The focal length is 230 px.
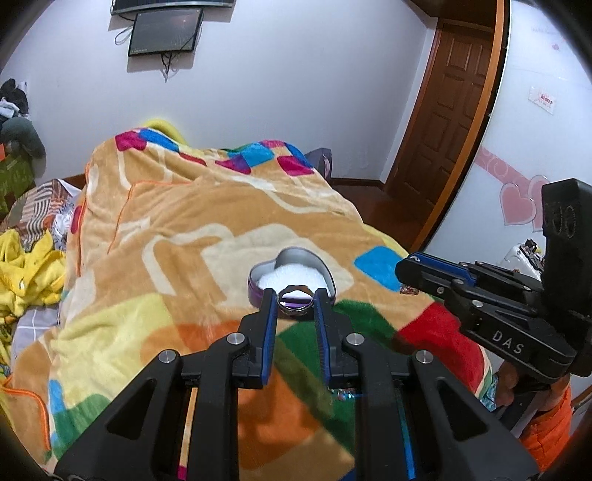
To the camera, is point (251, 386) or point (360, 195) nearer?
point (251, 386)

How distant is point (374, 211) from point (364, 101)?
956 millimetres

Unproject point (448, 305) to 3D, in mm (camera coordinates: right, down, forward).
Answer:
(88, 39, 106)

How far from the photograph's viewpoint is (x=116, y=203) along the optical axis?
39.7 centimetres

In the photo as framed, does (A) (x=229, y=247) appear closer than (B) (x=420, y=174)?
Yes

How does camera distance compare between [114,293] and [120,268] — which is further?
[120,268]

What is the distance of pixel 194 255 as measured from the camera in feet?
0.932

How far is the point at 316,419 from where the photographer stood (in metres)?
0.149

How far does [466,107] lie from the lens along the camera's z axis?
3.982 ft

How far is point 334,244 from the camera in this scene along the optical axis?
0.372 meters

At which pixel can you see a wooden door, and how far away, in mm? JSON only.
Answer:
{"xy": [444, 122], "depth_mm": 1451}

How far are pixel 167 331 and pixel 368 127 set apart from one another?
2.078 m

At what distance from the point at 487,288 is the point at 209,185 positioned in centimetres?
43.7

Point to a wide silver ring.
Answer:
(295,300)

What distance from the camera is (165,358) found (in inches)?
2.50

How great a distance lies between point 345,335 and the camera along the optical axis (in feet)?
0.270

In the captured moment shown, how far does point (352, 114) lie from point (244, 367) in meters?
1.952

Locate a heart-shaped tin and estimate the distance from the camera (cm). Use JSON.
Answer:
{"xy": [292, 272], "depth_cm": 28.6}

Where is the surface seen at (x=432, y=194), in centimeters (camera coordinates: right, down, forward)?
(118.5, -39.0, 171.2)

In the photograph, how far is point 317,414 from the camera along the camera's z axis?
0.154m
